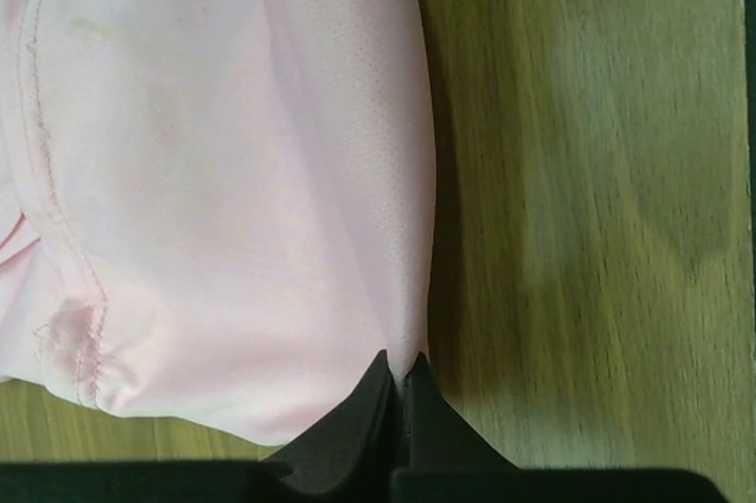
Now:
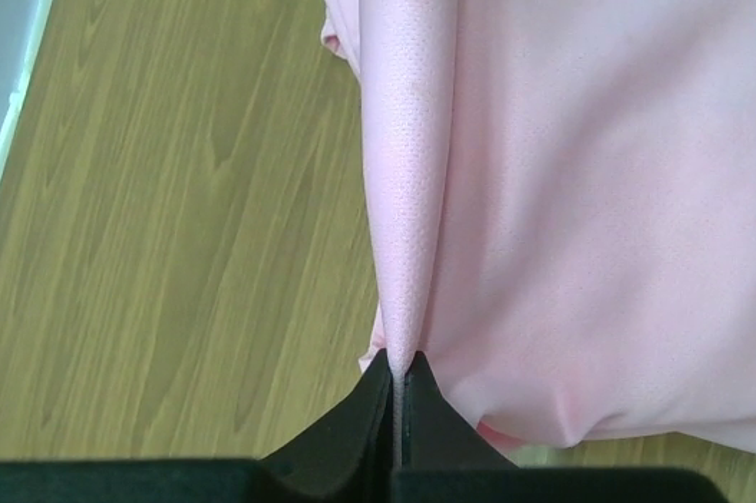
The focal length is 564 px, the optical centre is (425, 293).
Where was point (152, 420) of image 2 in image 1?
out of view
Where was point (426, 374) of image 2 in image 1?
on the gripper
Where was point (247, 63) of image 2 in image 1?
out of view
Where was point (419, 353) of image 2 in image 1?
on the gripper
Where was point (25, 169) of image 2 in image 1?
out of view
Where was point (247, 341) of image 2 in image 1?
out of view
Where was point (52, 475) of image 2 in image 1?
on the gripper
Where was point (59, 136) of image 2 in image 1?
out of view
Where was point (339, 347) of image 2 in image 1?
hidden
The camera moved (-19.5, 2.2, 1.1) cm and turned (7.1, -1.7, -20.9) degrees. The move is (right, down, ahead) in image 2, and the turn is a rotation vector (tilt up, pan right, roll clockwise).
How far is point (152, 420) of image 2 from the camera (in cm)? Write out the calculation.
Match in image 1: out of view, so can't triangulate
Depth by eye ≈ 33.4 cm
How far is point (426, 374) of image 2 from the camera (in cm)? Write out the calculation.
Match in image 1: it moves with the camera, so can't triangulate
Depth by eye ≈ 12.3 cm
